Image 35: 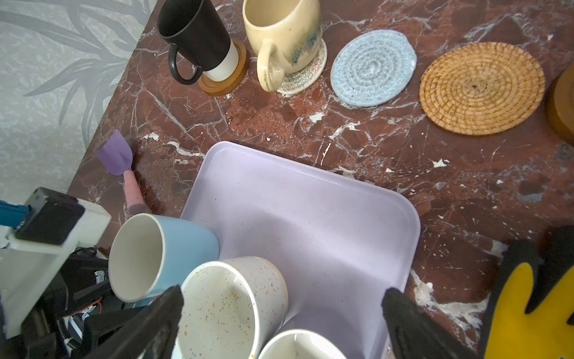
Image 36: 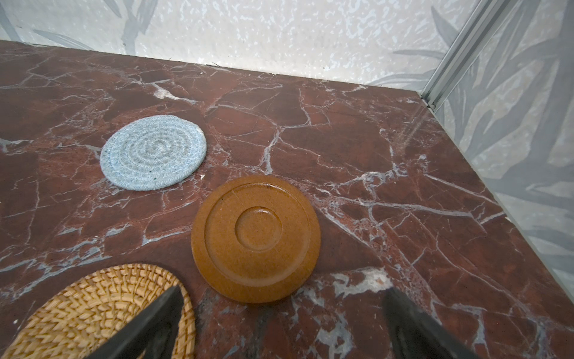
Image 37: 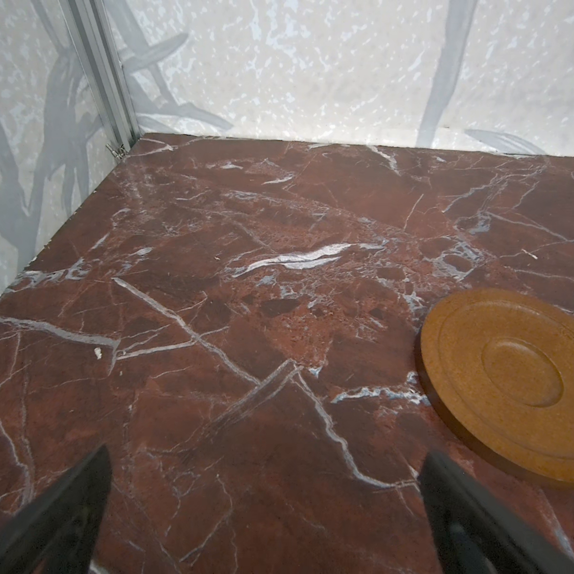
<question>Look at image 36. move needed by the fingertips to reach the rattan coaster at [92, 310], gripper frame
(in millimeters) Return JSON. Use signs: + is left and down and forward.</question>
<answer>{"left_mm": 122, "down_mm": 44, "forward_mm": 23}</answer>
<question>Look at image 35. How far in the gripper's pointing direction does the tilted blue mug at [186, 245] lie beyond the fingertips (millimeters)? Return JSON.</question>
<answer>{"answer_mm": 115}</answer>
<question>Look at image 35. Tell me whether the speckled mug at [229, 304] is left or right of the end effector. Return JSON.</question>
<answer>{"answer": "left"}</answer>
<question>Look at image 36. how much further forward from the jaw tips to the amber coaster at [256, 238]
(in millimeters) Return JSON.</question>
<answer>{"answer_mm": 71}</answer>
